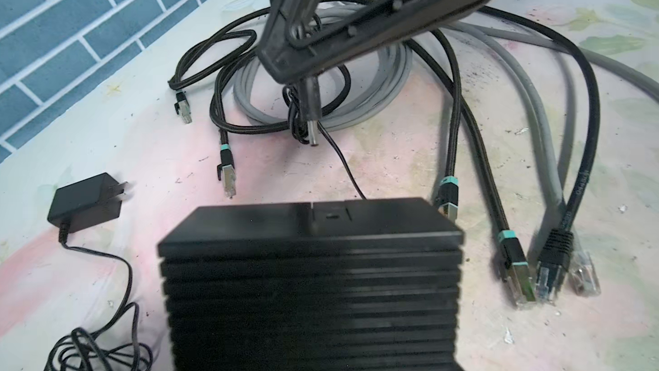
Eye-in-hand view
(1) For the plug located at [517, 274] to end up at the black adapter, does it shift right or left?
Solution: Left
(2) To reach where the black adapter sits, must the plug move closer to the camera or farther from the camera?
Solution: Farther
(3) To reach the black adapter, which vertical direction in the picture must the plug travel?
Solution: Up
